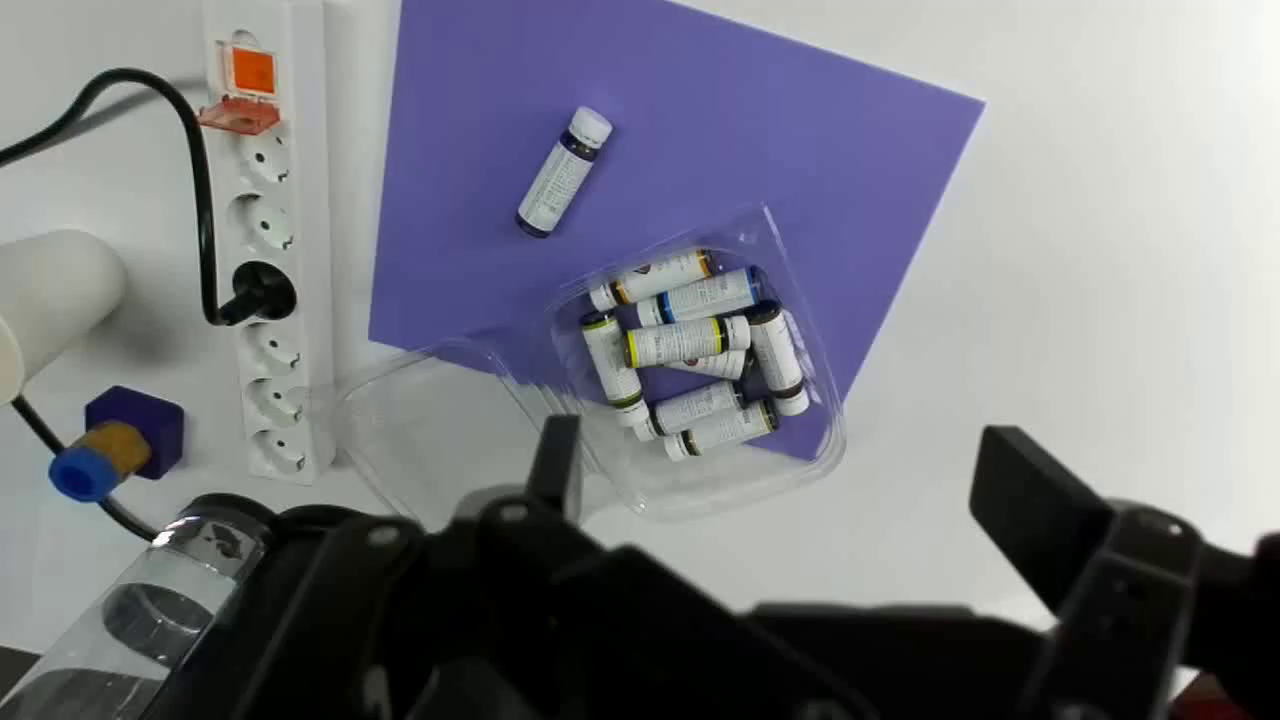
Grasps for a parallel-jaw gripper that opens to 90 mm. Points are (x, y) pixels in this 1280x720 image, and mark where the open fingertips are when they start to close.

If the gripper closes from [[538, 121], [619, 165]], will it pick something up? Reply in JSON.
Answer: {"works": true}

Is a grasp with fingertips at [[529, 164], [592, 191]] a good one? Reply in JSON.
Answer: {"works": true}

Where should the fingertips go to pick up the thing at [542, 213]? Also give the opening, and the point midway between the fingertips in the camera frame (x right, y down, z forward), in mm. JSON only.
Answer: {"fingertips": [[530, 153], [594, 194]], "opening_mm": 45, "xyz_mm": [-49, -114, 442]}

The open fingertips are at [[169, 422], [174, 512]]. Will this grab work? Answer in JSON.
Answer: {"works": false, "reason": "misses"}

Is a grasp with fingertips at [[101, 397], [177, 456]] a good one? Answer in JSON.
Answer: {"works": false, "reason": "misses"}

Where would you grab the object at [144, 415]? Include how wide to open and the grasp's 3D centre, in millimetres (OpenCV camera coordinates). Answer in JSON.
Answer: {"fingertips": [[68, 427], [142, 485]], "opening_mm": 62, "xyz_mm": [-386, 67, 526]}

